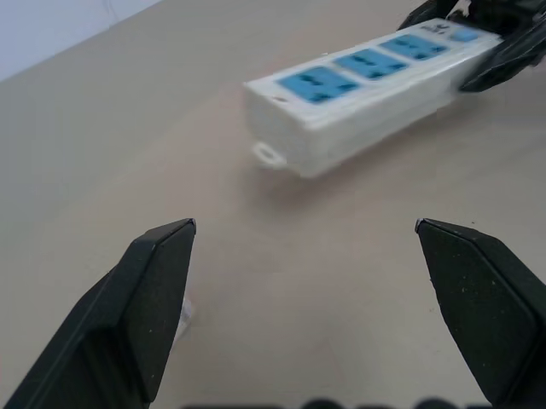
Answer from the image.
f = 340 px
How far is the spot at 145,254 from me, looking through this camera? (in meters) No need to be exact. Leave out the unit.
0.07
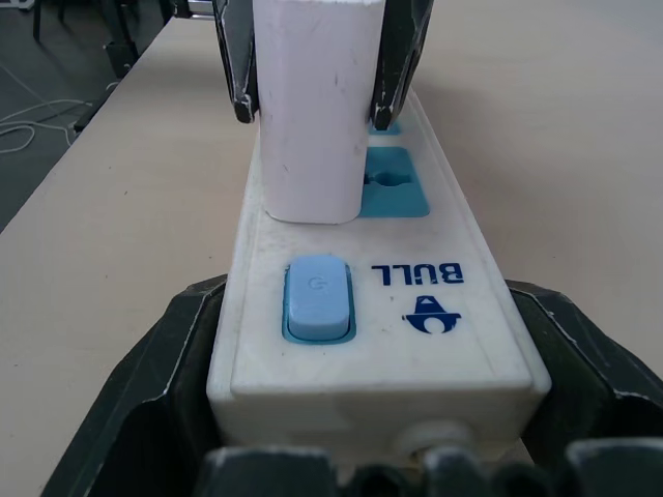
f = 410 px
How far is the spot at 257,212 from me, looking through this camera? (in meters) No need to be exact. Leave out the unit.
0.09
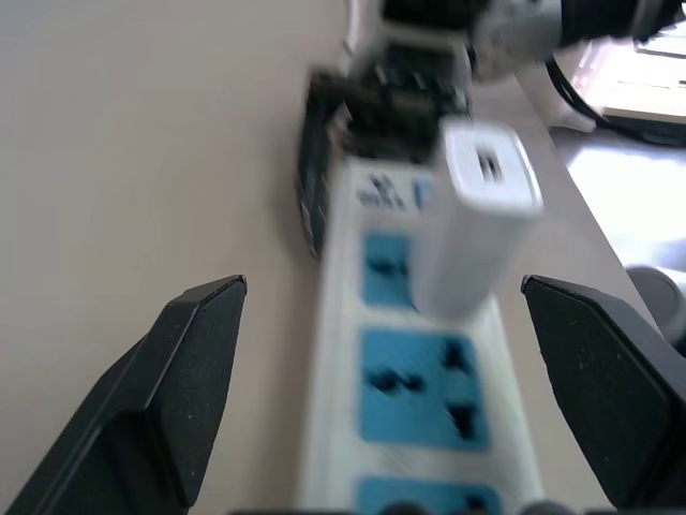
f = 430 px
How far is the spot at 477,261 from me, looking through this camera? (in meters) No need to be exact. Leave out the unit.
0.11
